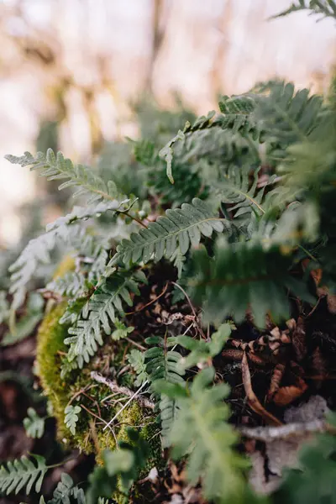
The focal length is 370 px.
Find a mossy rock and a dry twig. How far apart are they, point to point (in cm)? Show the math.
Mossy rock: at (97, 396), depth: about 36.0 cm
Dry twig: at (122, 390), depth: about 33.4 cm
Difference in the image plane: about 3.2 cm
Depth difference = 36.0 - 33.4 = 2.6 cm
Total distance = sqrt(difference in the image plane^2 + depth difference^2) = sqrt(3.2^2 + 2.6^2) = 4.1 cm
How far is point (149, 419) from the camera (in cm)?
31.2
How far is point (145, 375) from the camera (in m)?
0.310
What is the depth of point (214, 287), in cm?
22.8
